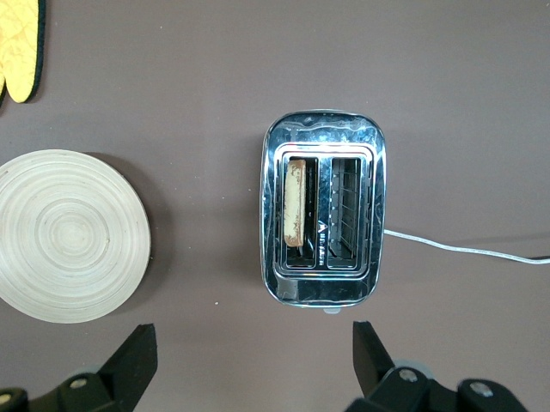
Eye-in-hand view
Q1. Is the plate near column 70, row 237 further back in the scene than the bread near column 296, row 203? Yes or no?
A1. Yes.

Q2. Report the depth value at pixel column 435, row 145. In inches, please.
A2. About 22.8 in.

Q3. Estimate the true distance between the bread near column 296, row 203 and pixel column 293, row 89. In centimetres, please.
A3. About 27.5 cm.

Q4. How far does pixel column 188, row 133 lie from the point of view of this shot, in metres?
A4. About 0.578 m.

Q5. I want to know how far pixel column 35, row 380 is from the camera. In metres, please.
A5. About 0.635 m.

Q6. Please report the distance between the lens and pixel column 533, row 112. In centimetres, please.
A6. About 57.1 cm.

